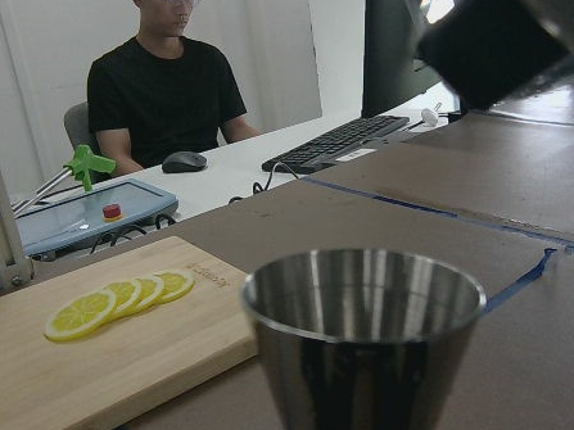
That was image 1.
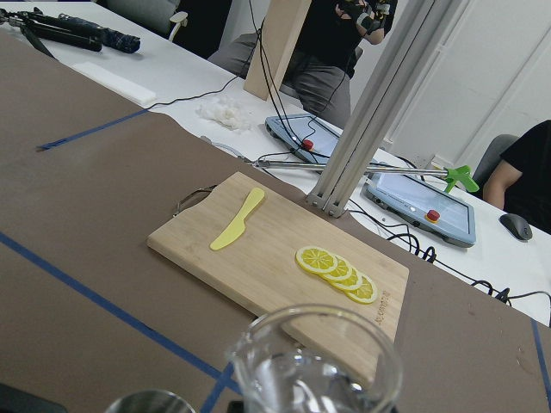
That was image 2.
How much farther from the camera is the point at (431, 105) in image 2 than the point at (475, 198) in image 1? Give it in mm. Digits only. 1697
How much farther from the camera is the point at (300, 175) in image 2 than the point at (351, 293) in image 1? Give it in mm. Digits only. 844
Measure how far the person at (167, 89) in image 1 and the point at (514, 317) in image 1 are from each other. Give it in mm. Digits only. 1531
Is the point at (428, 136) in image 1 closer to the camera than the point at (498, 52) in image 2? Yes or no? yes
